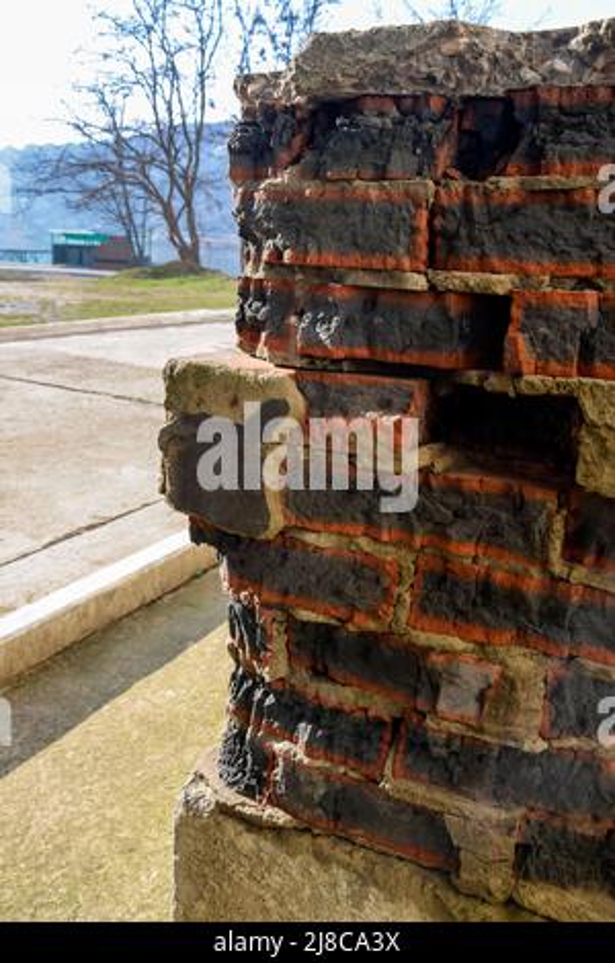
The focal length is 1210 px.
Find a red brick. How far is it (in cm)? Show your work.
Pixel: (372, 324)
Edge pixels: (238, 316), (505, 332)
Span in pixels = sqrt((505 - 238)**2 + (332 - 316)**2) = 267 px
True span ~ 23.7 cm
Distance = focal length * true span / span in pixels = 1210 * 23.7 / 267 = 107.4 cm
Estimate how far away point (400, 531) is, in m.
1.095
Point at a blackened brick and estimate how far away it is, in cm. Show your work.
Pixel: (441, 515)
Edge pixels: (288, 509), (552, 519)
Span in pixels = sqrt((552 - 288)**2 + (519 - 509)**2) = 264 px
True span ~ 23.5 cm
Distance = focal length * true span / span in pixels = 1210 * 23.5 / 264 = 107.7 cm
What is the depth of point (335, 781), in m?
1.163
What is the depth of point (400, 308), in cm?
106.4
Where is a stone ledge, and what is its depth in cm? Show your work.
Pixel: (298, 871)
Edge pixels: (175, 843), (536, 920)
Span in pixels = sqrt((536 - 175)**2 + (920 - 843)**2) = 369 px
True span ~ 36.6 cm
Distance = focal length * true span / span in pixels = 1210 * 36.6 / 369 = 120.0 cm
